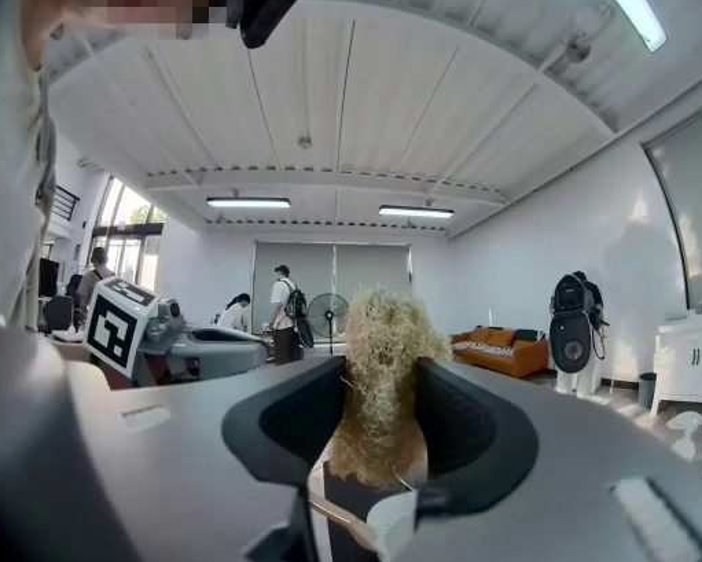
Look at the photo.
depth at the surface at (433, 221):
3.94m
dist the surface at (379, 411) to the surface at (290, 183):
2.66m
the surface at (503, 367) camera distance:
2.27m
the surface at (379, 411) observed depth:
0.10m
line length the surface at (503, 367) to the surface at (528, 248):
1.76m
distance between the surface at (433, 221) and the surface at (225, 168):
3.73m
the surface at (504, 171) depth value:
2.00m
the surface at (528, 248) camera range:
2.35m
